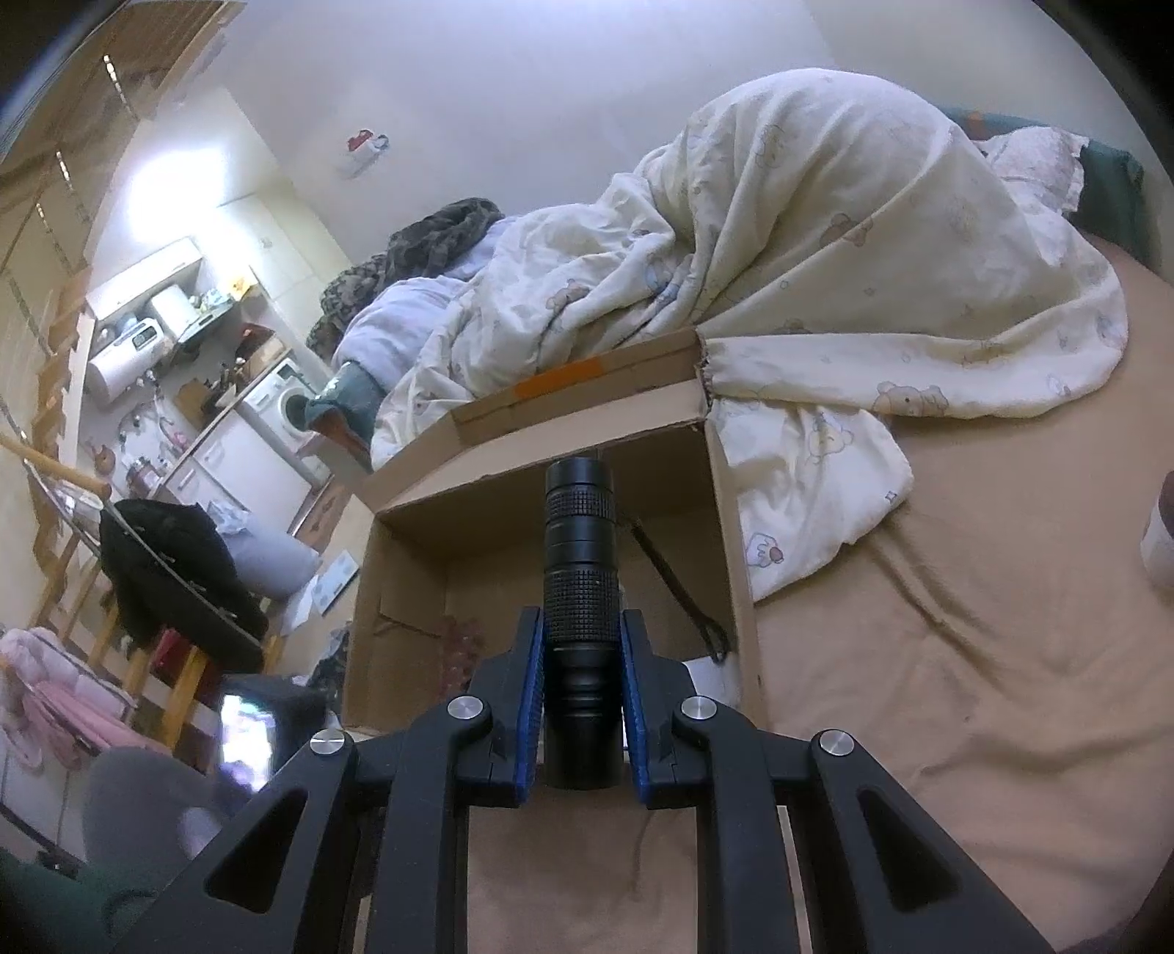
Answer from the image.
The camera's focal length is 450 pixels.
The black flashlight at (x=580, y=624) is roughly 2.0 cm across.
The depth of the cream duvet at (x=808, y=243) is 34.5 cm.
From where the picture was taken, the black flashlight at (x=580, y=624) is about 11.0 cm away.
